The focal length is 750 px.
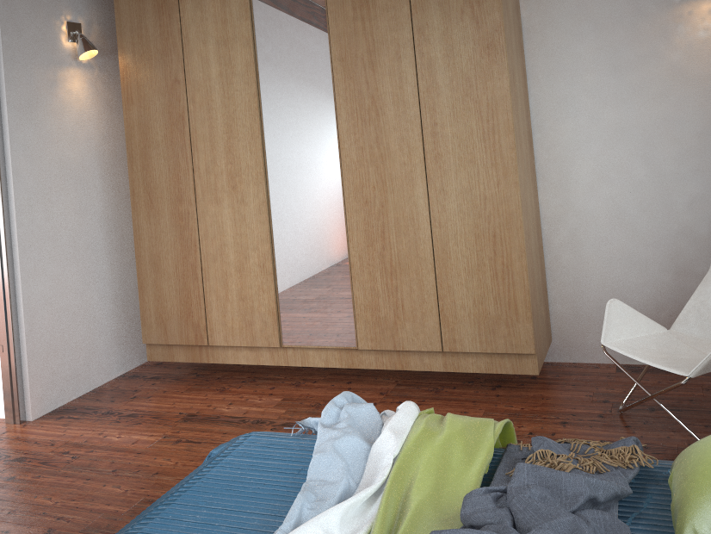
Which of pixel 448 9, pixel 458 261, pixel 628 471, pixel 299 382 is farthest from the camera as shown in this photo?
pixel 299 382

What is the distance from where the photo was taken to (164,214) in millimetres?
4220

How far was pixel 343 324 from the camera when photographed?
3.97 meters

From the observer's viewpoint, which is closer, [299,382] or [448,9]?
[448,9]

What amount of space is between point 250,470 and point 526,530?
102cm

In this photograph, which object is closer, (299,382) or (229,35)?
(229,35)

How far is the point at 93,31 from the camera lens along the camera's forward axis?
4324mm

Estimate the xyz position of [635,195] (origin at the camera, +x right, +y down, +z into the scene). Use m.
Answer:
(1.44, -0.37, 3.88)

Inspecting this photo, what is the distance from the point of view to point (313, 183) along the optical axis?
387 centimetres

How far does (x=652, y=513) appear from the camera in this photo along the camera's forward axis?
2.07m

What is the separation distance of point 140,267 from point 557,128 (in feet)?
8.01

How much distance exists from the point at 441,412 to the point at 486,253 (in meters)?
0.76

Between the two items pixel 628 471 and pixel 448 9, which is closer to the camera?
pixel 628 471

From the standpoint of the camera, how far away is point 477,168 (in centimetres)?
354

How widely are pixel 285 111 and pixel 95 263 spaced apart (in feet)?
4.94

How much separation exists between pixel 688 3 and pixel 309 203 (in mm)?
2155

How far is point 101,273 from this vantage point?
14.7 ft

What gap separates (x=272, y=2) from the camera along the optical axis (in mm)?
3754

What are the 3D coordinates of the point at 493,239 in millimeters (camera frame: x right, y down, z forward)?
(649, -130, 3585)

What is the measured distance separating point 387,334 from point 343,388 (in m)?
0.43

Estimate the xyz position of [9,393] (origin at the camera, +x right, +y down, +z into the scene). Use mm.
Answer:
(-1759, 627, 3995)

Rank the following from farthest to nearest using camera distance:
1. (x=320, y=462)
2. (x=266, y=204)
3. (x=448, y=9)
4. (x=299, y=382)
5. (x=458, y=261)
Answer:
(x=299, y=382)
(x=266, y=204)
(x=458, y=261)
(x=448, y=9)
(x=320, y=462)

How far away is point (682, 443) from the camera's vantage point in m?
3.14
